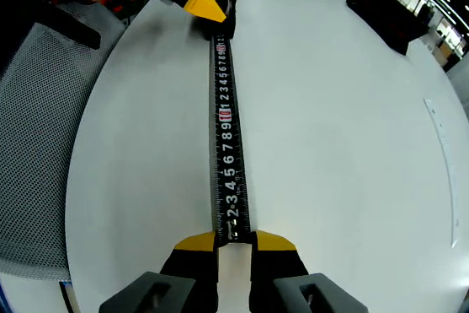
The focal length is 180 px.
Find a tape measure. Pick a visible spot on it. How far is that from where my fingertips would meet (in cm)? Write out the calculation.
Where the fingertips would meet: pixel (239, 225), depth ≈ 12.5 cm
Tape measure: pixel (228, 178), depth ≈ 12.6 cm
Forward = object depth − fingertip depth = 12.6 − 12.5 = 0.1 cm
Right of the fingertips ≈ -0.8 cm
Down from the fingertips ≈ -3.7 cm
Straight-line distance = √(forward² + right² + down²) = √(0.1² + (-0.8)² + (-3.7)²) = 3.8 cm
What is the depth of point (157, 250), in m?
0.12
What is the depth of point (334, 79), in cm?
18.7
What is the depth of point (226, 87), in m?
0.16
